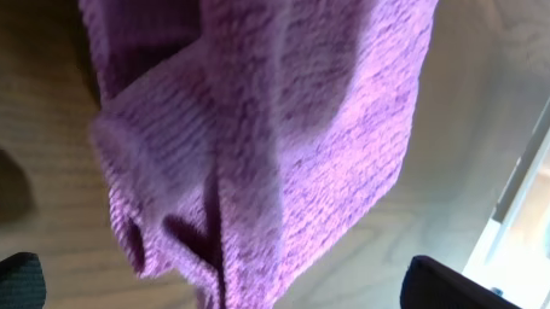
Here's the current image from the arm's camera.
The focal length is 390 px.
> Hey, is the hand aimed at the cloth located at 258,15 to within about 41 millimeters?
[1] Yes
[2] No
2
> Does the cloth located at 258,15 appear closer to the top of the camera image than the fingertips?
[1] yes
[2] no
1
